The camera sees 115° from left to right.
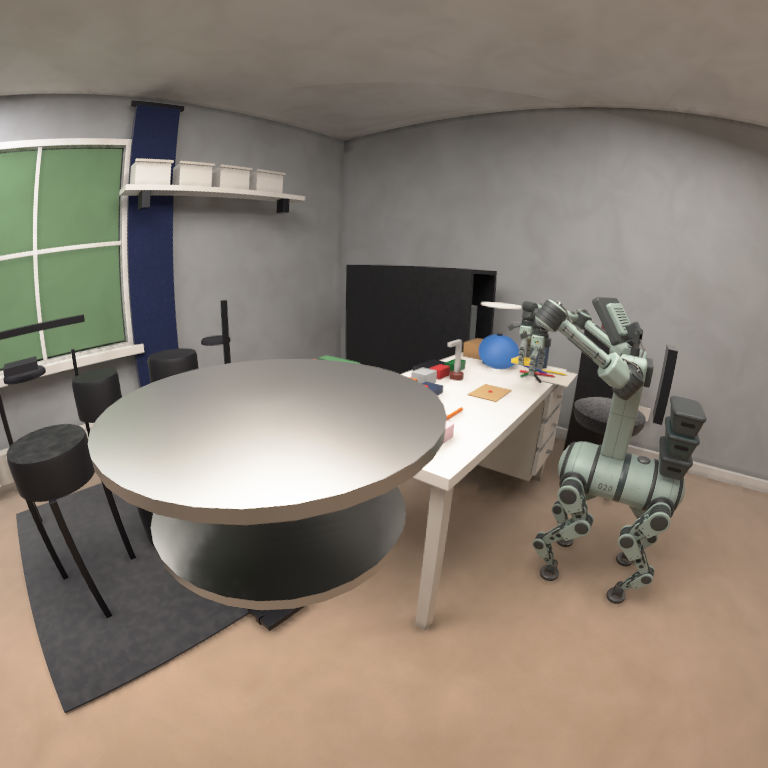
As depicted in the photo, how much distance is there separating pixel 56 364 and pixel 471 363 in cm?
267.2

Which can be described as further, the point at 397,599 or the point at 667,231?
the point at 667,231

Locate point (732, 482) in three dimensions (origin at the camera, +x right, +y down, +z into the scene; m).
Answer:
(2.658, 0.751, 2.004)

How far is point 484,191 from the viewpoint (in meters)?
2.87

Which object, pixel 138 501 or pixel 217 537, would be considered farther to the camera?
pixel 217 537

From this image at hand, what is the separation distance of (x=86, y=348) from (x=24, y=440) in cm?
144.0

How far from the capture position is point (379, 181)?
347.0 centimetres

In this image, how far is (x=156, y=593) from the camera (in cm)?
127.1

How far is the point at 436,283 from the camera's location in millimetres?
2536

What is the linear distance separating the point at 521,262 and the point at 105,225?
3145mm

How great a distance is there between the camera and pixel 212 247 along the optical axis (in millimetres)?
2811

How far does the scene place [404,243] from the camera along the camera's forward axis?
11.418ft

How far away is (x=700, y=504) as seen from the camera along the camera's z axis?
1.86 meters

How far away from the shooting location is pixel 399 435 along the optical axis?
37.2cm

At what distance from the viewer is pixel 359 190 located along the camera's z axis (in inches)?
143.46

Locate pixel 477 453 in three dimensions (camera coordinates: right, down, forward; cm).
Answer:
(28.4, 21.1, 113.2)

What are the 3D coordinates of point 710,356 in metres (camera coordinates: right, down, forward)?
(2.353, -0.198, 2.061)

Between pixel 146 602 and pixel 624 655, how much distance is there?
193.5cm

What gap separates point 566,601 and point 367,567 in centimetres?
144.1

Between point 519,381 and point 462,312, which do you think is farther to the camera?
point 462,312

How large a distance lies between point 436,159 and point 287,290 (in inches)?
73.63

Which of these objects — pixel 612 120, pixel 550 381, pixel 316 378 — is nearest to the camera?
pixel 316 378

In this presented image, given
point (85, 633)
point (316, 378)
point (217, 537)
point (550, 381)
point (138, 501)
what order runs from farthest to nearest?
point (550, 381) > point (85, 633) > point (316, 378) > point (217, 537) > point (138, 501)
